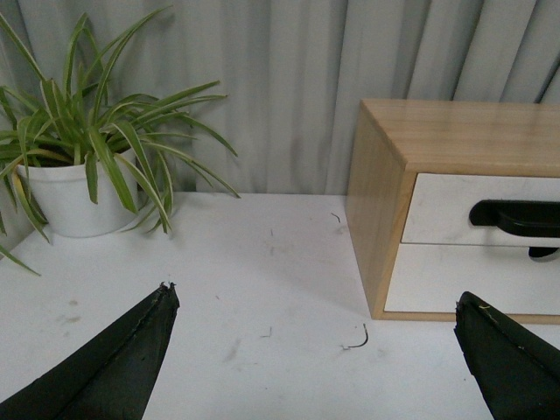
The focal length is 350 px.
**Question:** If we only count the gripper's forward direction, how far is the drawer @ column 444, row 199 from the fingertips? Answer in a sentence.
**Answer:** The forward offset of the drawer @ column 444, row 199 from the gripper's fingertips along the gripper's axis is 0.222 m.

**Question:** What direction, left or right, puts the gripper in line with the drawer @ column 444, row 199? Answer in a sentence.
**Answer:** The drawer @ column 444, row 199 lies to the gripper's right.

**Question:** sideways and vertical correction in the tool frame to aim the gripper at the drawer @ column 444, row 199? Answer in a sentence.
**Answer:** To line the gripper up with the drawer @ column 444, row 199 in its own frame, it should move 0.151 m to the right and 0.086 m down.

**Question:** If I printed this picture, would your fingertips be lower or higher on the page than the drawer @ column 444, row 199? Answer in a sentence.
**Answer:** In the picture, the fingertips appear lower than the drawer @ column 444, row 199.

